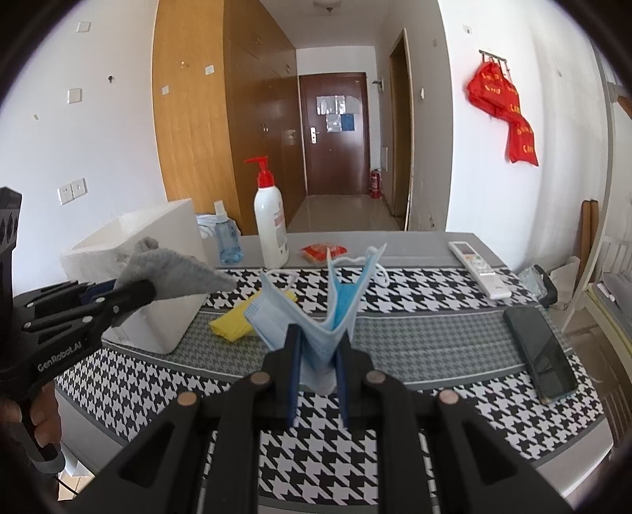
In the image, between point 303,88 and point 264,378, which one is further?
point 303,88

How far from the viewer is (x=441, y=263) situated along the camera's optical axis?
0.412 meters

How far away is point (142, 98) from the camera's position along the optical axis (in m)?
0.958

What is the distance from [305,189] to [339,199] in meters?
0.584

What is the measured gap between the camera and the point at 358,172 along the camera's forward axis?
3528 millimetres

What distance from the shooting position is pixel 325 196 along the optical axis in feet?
12.118

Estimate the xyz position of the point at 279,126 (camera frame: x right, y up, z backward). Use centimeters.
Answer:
(-38.5, 147.3, -217.8)

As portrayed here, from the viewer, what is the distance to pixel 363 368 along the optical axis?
0.084 metres

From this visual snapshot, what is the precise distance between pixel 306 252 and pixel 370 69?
3752mm

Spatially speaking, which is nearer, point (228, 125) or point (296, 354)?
point (296, 354)

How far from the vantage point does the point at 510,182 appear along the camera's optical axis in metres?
1.018

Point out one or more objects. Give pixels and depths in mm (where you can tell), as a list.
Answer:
- small blue spray bottle (227, 237): 444 mm
- remote control (478, 273): 342 mm
- yellow cloth (233, 324): 278 mm
- red packet (322, 251)
- white foam box (176, 227): 286 mm
- dark phone (539, 352)

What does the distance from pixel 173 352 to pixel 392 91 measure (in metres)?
2.825

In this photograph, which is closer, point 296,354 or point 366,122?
point 296,354

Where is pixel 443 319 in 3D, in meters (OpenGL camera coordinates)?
(0.170, -0.068, -0.289)

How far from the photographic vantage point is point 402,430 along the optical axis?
0.165 ft

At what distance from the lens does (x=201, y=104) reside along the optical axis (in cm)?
109.4

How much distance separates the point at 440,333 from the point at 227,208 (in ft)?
4.812
